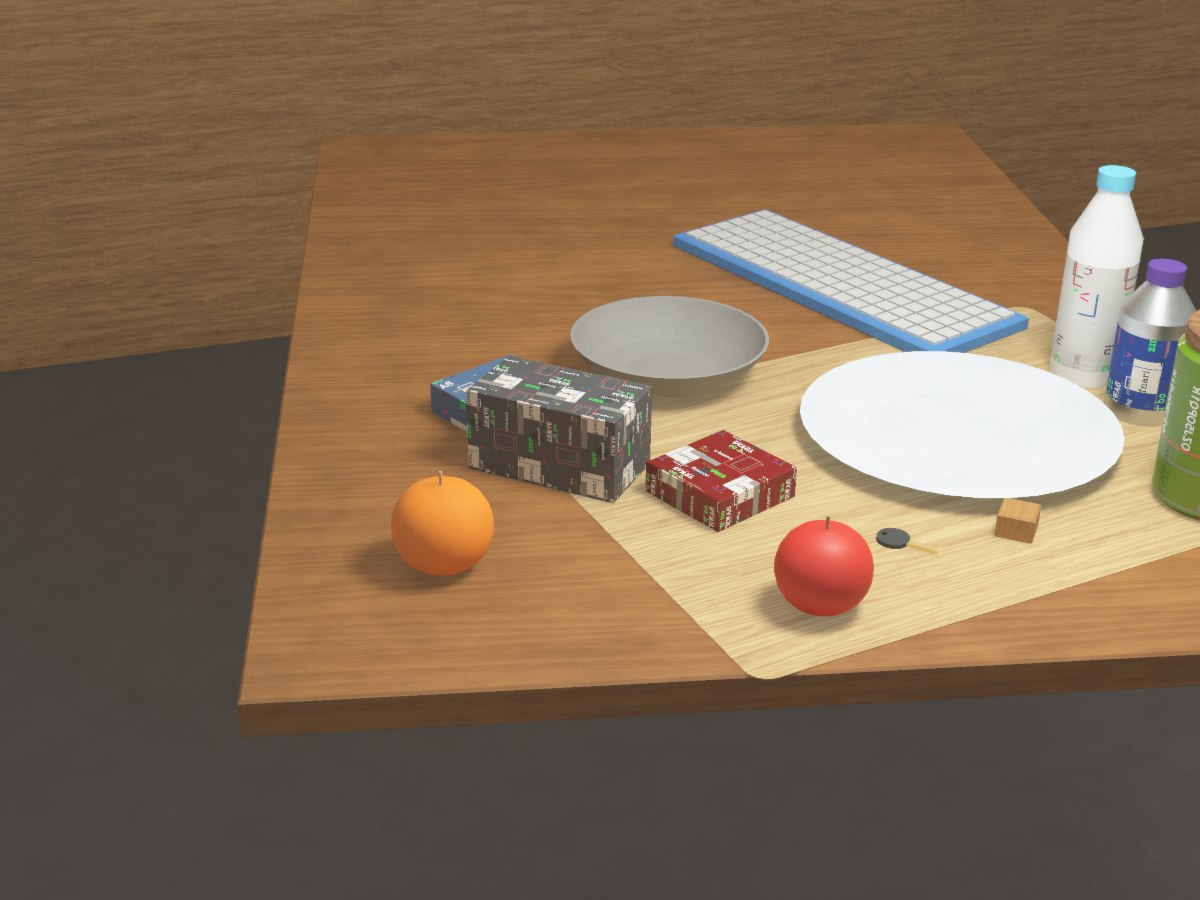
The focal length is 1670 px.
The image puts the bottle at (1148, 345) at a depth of 1.35 m.
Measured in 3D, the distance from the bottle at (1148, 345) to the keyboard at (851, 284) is 0.33 m.
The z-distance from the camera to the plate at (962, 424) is 1.38 m.
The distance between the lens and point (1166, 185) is 4.13 m.
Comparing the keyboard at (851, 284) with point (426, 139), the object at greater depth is point (426, 139).
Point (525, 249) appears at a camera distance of 1.72 m.
